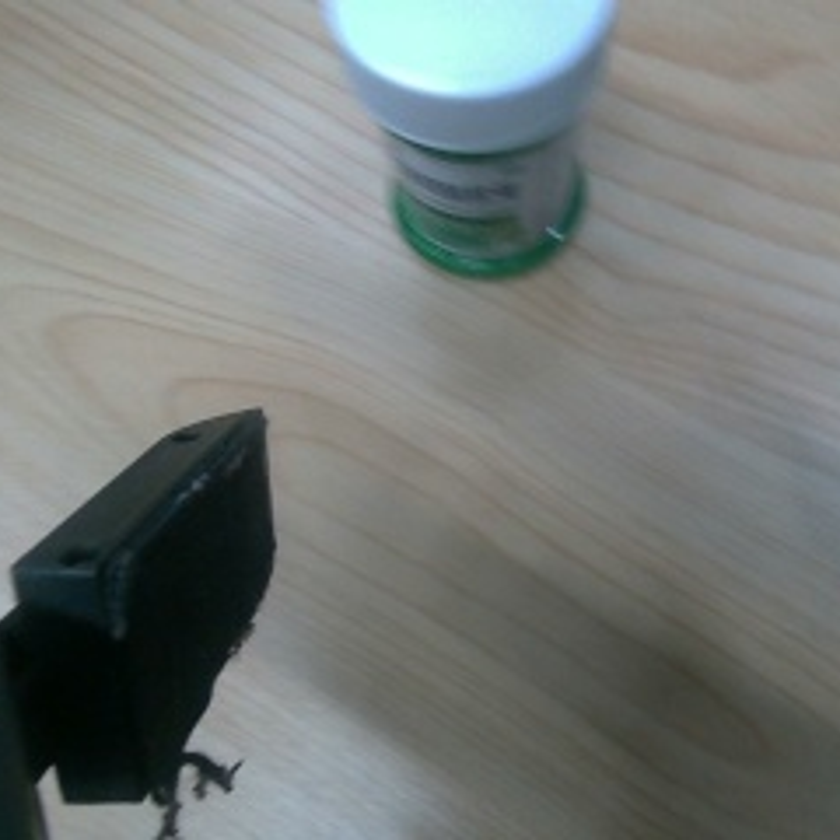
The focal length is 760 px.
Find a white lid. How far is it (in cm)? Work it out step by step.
Position in the image: (474, 71)
Edges: (351, 77), (596, 77)
Size in the image = 596 - 351 = 245 px
Physical size ~ 3.4 cm
Depth = focal length * physical size / size in the image = 760 * 3.4 / 245 = 10.5 cm
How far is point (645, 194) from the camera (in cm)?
15.6
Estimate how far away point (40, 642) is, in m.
0.063
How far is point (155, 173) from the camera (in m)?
0.162
